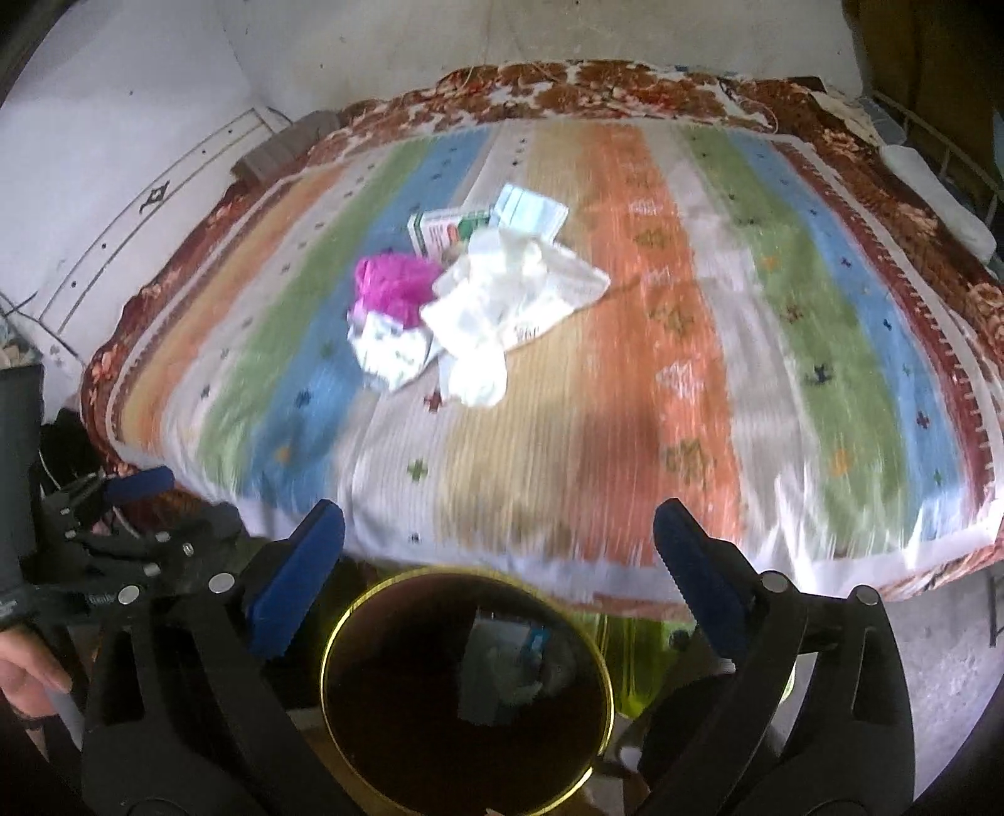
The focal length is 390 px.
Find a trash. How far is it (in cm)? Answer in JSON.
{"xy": [514, 284], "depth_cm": 28.2}
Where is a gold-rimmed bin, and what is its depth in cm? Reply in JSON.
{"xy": [395, 649], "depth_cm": 35.1}
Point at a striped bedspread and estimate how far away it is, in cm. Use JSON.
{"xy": [765, 366], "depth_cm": 27.2}
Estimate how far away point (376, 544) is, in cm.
29.0
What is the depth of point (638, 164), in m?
0.505
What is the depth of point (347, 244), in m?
0.513
